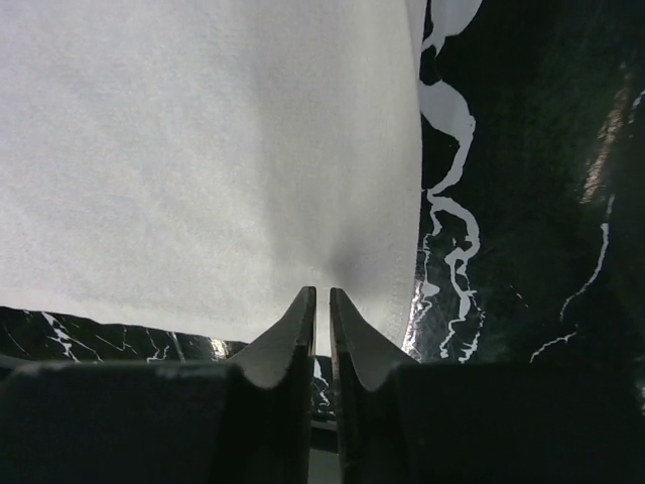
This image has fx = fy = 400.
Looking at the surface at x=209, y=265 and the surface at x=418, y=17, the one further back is the surface at x=209, y=265.
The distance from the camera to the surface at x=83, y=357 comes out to 9.8 inches.
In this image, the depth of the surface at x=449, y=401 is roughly 1.3 inches.
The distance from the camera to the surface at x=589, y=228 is 5.0 inches.
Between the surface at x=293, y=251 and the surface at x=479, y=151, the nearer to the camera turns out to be the surface at x=479, y=151.
